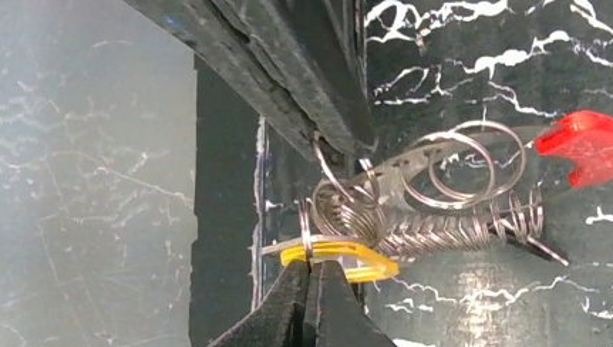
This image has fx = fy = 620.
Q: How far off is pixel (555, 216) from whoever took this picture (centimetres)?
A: 31.4
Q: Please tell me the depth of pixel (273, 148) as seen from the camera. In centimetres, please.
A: 40.9
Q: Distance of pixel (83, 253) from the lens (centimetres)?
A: 47.7
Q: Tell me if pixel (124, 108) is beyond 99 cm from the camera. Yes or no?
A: No.
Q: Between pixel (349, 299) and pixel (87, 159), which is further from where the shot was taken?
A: pixel (87, 159)
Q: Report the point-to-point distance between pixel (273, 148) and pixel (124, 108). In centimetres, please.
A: 14.2
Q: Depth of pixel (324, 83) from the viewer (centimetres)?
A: 13.2
